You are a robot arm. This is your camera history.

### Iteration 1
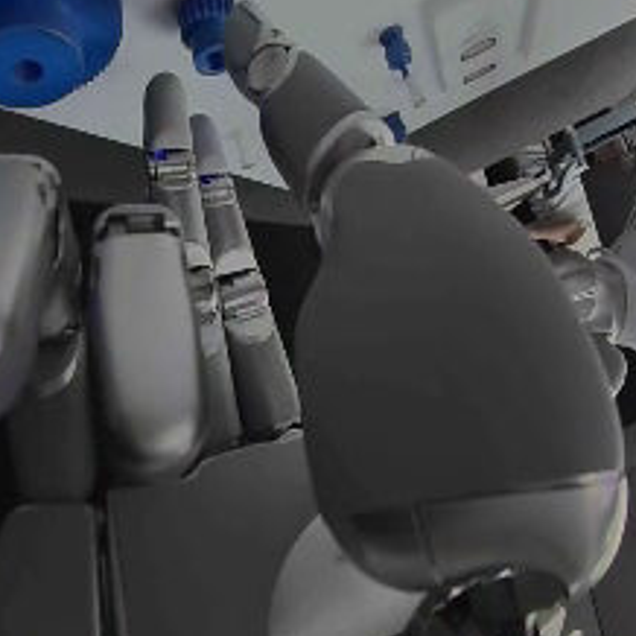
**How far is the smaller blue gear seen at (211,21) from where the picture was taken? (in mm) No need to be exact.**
110 mm

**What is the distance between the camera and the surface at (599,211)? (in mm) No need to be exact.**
1151 mm

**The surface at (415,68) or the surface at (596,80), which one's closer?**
The surface at (415,68)


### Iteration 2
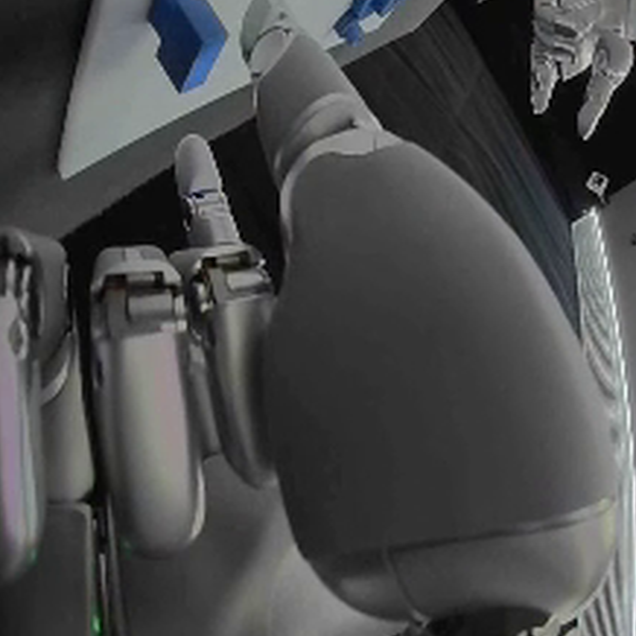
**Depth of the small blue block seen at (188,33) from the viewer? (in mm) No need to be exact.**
103 mm


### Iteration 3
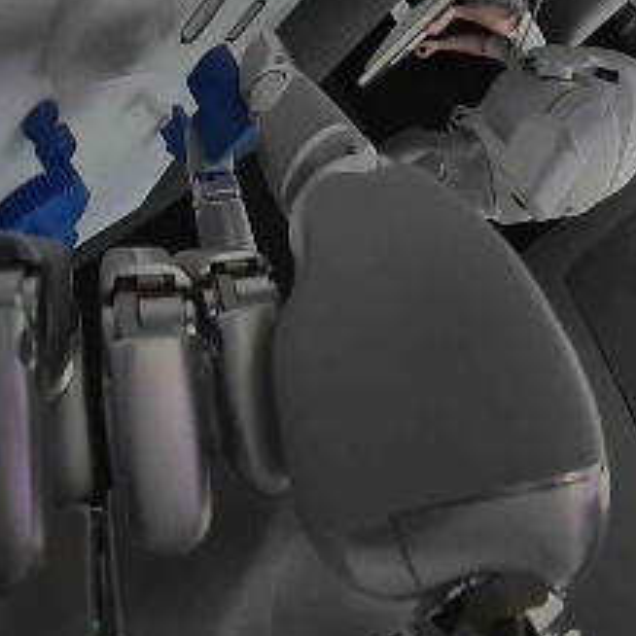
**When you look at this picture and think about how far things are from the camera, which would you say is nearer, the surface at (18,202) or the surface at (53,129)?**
The surface at (53,129)

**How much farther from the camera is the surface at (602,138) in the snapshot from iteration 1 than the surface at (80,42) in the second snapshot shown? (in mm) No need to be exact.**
1005 mm

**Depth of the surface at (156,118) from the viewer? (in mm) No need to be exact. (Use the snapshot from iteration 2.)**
185 mm

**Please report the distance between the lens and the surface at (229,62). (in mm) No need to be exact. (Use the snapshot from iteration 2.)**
194 mm

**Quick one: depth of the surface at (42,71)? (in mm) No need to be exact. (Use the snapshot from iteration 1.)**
89 mm

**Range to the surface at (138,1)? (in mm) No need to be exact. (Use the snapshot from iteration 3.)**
88 mm

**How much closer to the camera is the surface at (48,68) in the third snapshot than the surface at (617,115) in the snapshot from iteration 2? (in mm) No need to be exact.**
2184 mm

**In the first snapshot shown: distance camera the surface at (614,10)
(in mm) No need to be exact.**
199 mm

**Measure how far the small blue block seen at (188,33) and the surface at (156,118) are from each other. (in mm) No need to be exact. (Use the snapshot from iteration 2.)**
95 mm

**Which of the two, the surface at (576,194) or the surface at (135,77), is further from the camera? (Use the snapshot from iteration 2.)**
The surface at (576,194)

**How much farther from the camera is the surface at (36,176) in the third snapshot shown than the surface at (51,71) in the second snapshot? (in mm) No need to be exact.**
28 mm

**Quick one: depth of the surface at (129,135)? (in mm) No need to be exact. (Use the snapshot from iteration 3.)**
180 mm

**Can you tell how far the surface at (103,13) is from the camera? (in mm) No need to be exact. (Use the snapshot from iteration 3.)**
81 mm

